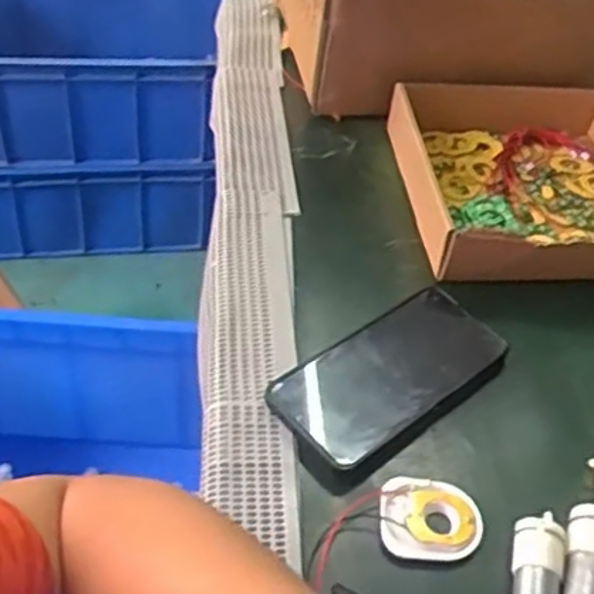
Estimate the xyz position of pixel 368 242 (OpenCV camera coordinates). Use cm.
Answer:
(5.7, -4.3, 62.9)

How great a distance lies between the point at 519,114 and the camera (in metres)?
0.736

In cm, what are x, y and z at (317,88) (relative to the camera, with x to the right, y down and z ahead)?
(1.9, -19.0, 71.6)

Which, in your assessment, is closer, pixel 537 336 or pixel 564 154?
pixel 537 336

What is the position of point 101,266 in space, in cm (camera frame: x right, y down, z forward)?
(-39.3, -6.2, 159.8)

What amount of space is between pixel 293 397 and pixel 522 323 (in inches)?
7.73

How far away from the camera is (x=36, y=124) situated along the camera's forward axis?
138.0 cm

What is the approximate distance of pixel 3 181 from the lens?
56.57 inches

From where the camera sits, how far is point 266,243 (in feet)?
2.024

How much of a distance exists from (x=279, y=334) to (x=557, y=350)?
20.2cm

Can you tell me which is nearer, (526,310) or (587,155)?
(526,310)

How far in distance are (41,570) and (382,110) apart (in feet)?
1.801

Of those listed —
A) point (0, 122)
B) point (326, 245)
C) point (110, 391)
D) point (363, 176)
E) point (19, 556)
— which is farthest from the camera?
point (0, 122)

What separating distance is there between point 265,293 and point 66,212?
1042 mm

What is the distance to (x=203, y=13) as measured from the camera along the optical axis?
1.573 metres

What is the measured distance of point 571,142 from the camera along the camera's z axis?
0.755 m

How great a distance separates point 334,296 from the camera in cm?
58.4

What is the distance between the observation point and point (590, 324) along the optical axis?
598mm

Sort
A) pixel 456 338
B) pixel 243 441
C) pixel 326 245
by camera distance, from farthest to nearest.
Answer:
pixel 326 245 > pixel 456 338 > pixel 243 441

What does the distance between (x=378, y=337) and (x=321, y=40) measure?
290 millimetres

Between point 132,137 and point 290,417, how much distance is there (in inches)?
41.17

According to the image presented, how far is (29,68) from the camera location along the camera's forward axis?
1.286 metres
